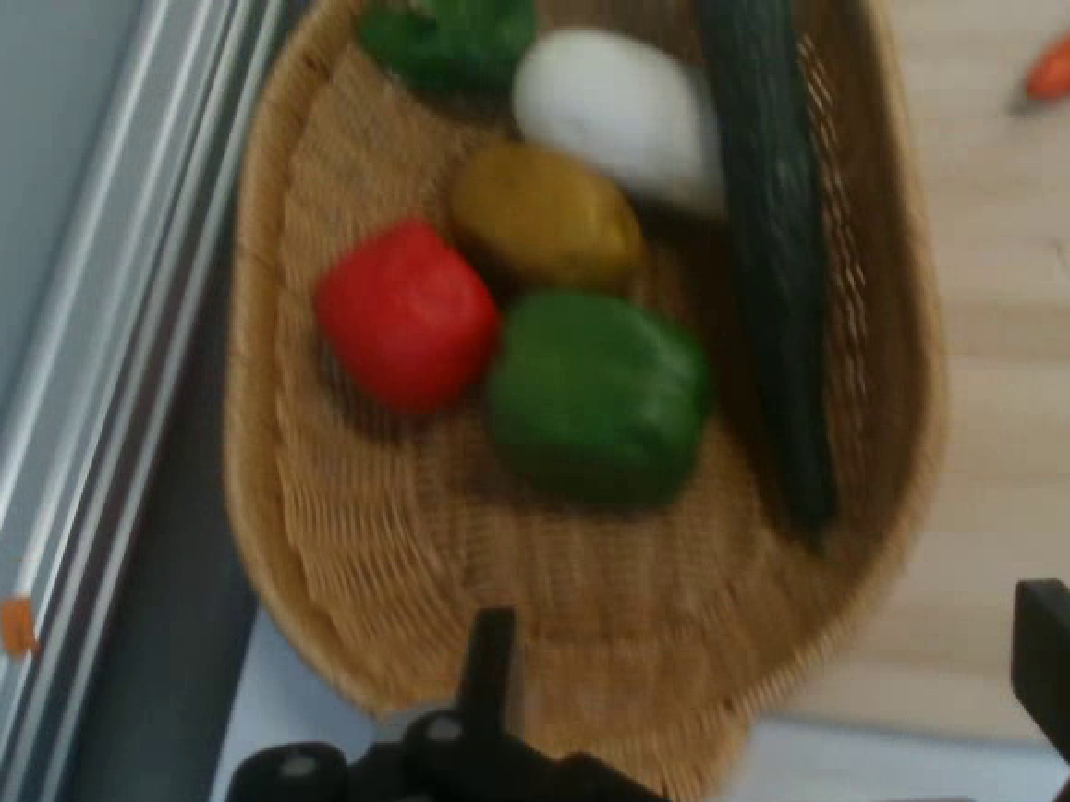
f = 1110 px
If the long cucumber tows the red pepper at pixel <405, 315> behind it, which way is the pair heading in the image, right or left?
Right
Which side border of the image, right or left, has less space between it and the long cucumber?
Right
